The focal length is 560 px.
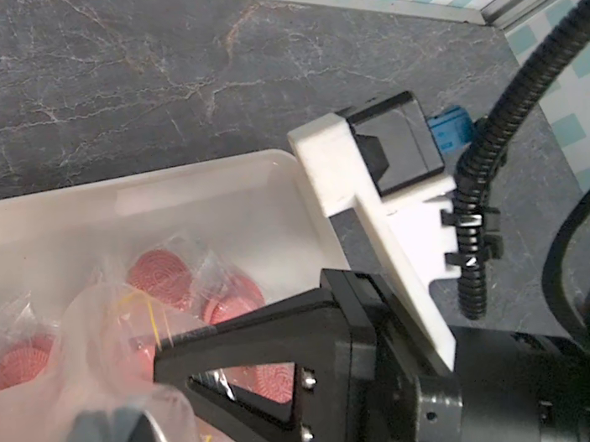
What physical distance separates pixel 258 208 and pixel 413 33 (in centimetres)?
32.1

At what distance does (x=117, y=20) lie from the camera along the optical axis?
1.413ft

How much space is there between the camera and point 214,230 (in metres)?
0.42

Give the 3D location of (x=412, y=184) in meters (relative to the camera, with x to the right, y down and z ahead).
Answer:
(0.039, -0.014, 0.227)

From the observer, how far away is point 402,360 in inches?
9.09

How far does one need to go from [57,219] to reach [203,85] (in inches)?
7.03

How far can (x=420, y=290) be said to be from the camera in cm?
22.7

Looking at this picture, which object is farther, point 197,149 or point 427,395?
point 197,149

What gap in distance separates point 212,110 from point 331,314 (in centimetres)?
25.9

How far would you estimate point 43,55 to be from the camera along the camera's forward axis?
37.8 centimetres

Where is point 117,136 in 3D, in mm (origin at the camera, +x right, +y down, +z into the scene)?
(-128, -57, 398)

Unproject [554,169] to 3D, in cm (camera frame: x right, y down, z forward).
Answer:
(25.9, -5.9, 72.3)

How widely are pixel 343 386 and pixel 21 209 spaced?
0.682 ft

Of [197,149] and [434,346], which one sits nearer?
[434,346]

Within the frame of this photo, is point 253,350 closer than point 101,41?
Yes

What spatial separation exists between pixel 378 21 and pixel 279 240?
0.30 meters

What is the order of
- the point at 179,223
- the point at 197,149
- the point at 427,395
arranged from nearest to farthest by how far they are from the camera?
the point at 427,395 < the point at 179,223 < the point at 197,149

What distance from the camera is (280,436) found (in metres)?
0.26

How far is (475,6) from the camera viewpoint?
79.3 cm

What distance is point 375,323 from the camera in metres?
0.25

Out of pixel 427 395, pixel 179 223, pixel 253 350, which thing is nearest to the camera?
pixel 427 395

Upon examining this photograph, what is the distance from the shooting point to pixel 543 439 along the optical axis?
0.781 ft

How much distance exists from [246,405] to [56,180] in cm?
19.3
